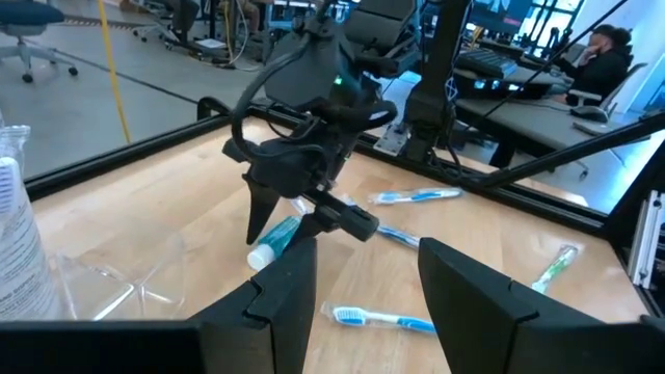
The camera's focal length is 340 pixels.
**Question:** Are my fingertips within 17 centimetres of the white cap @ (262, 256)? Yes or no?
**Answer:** No.

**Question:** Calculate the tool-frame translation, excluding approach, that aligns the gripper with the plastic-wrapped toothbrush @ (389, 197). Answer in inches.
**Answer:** Move 2.9 inches to the right and 5.5 inches down.

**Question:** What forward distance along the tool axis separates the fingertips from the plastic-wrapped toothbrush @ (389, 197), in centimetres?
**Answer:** About 40.8 centimetres along the axis.

